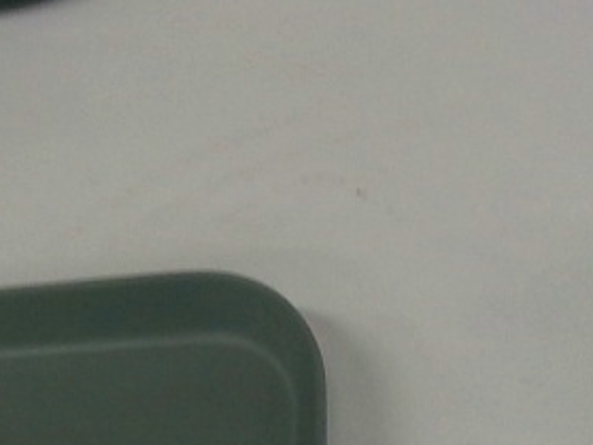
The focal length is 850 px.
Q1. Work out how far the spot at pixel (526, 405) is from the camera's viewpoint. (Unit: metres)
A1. 0.193 m

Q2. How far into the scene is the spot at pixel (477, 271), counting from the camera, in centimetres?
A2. 22.1 cm

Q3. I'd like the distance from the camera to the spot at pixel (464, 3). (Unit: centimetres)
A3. 29.6 cm

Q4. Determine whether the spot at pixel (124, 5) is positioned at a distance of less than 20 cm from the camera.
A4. no

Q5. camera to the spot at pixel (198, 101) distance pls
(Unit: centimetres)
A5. 28.9 cm

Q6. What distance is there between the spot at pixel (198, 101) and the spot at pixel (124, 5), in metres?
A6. 0.071 m

